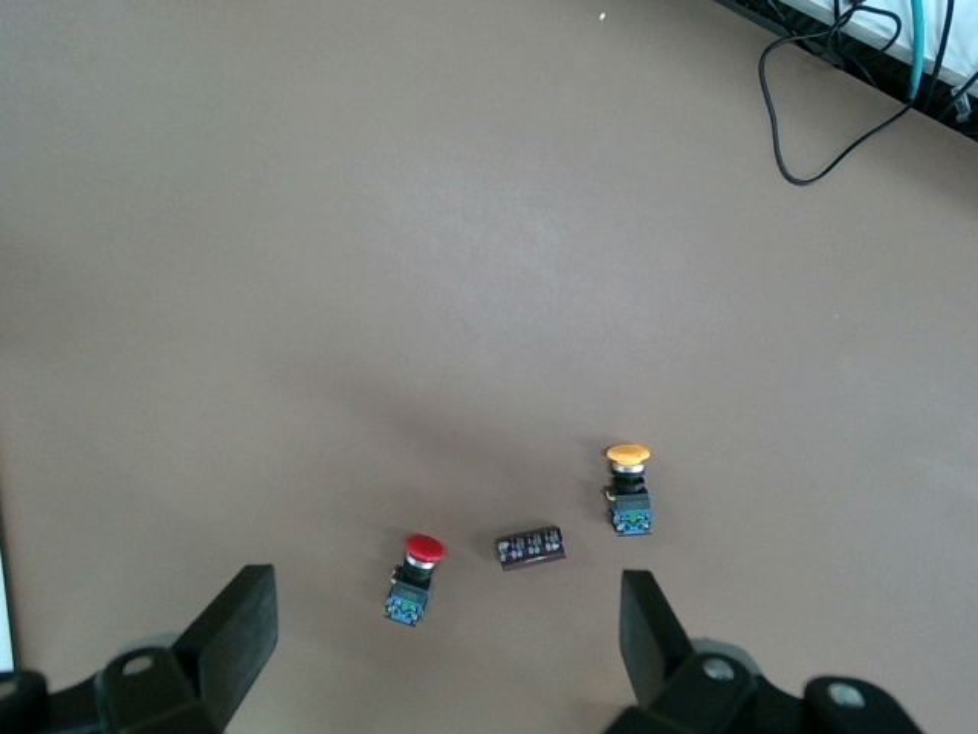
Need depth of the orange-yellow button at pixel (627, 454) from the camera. 54.1 centimeters.
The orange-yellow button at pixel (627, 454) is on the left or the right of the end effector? Right.
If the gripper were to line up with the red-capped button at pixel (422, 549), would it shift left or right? Left.
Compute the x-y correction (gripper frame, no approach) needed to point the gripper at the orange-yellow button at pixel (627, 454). Right: 13.7 centimeters, down: 6.2 centimeters.
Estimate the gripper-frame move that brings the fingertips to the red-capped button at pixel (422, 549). Left: 5.2 centimeters, down: 15.5 centimeters, forward: 37.7 centimeters.
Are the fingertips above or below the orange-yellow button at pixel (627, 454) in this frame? Below.
